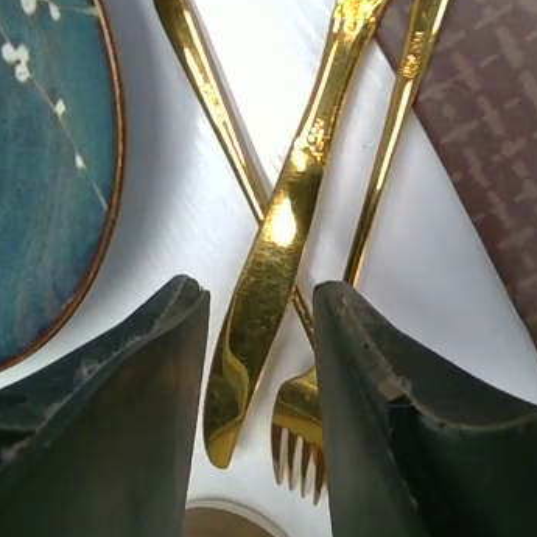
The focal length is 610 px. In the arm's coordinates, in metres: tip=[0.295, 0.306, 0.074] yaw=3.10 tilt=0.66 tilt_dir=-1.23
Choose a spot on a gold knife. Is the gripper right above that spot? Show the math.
Gold knife: pixel (312, 140)
Where the gripper would land: (314, 240)
Offset right in the picture ≈ -0.001 m
Offset up in the picture ≈ 0.033 m
Picture right, in the arm's axes = (cos(yaw), sin(yaw)) = (cos(3.10), sin(3.10)) = (-0.999, 0.042)
Picture up, in the arm's axes = (-sin(yaw), cos(yaw)) = (-0.042, -0.999)
Move = offset right × picture right + offset up × picture up = -0.001 × (-0.999, 0.042) + 0.033 × (-0.042, -0.999) = (0.000, -0.033) m
New position = tip + move = (0.295, 0.306) + (0.000, -0.033) = (0.295, 0.273) m
Distance to move = √(0.000² + (-0.033)²) = 0.033 m
Lined up (within 0.02 m)? 0.033 ≥ 0.02, so no
